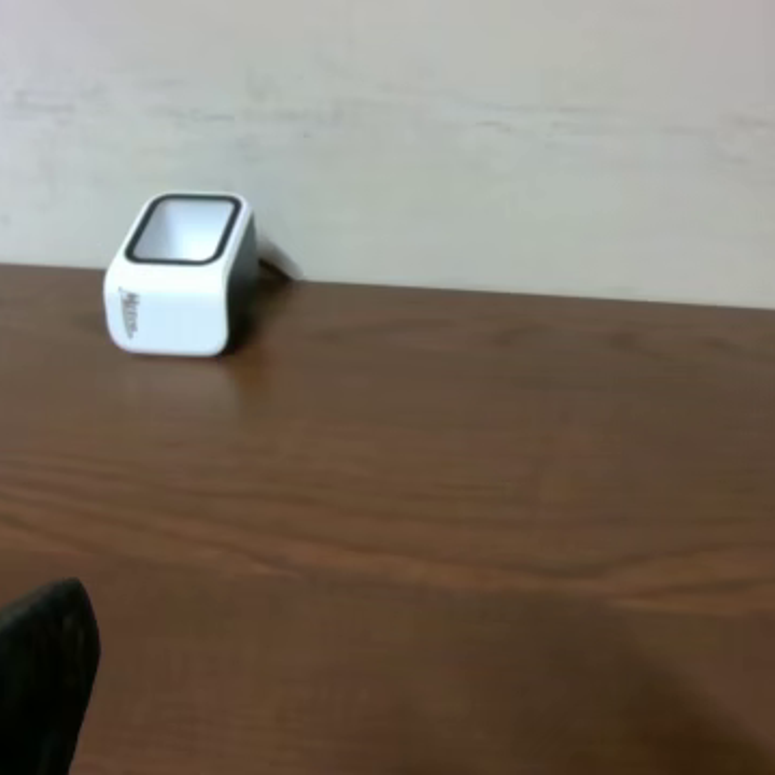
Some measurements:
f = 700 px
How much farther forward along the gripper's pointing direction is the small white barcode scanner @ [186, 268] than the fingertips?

Around 394 mm

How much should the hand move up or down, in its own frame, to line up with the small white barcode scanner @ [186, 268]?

54 mm down

